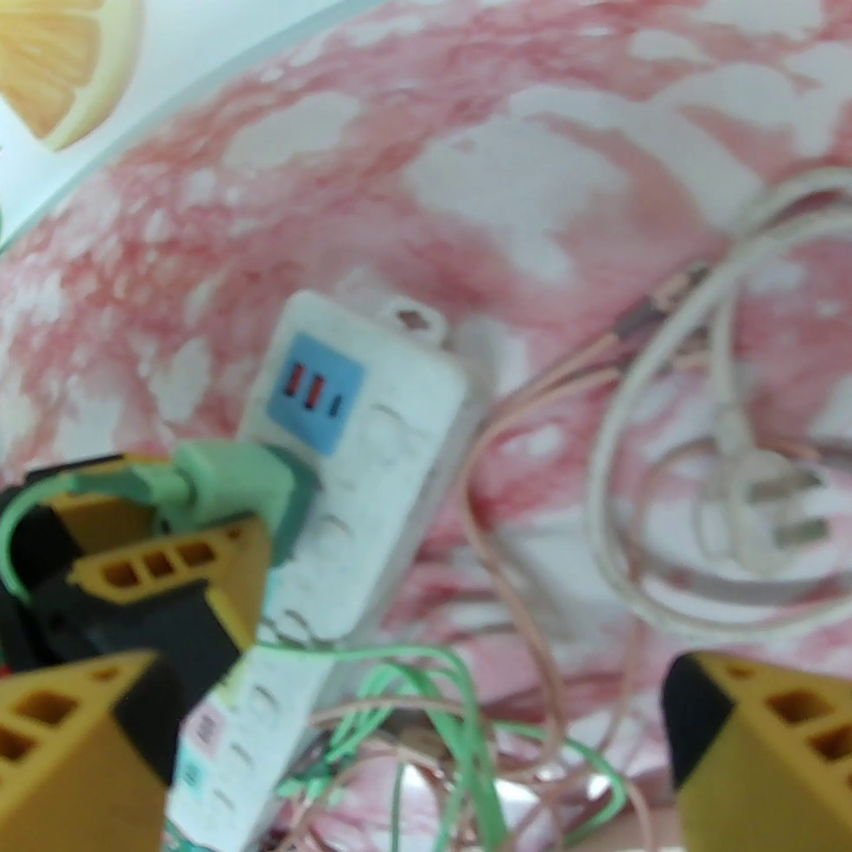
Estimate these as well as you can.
- 240 mm forward along the gripper axis — would that still leave it short of the power strip at x=366, y=397?
(A) Yes (B) No
- (B)
- The power strip at x=366, y=397: lateral and vertical shift needed to align the TCP? A rough figure will do.
- Left 20 mm and up 6 mm.
